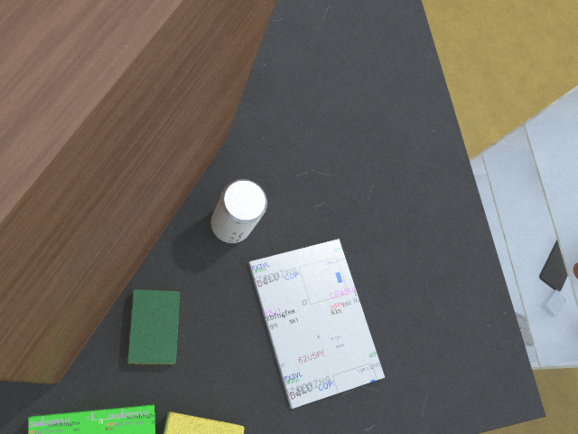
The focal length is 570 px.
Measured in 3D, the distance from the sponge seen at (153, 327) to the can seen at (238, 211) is 209 mm.
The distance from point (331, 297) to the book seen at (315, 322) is 49 mm.
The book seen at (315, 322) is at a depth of 883 mm.
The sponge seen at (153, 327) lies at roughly 804 mm from the camera.
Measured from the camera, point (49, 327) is 495 mm away.
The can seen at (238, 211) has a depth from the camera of 784 mm.
